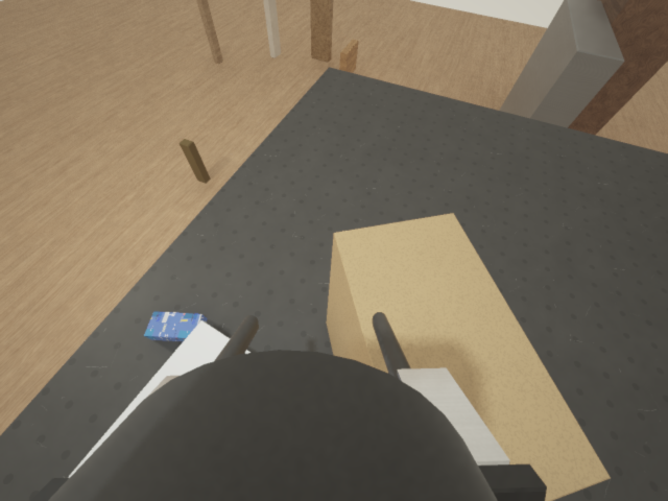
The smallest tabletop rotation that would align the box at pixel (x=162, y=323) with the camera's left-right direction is 2°.
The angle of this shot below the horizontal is 58°.
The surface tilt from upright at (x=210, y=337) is 90°.
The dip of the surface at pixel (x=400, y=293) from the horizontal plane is 0°.
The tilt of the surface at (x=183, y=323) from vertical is 90°.
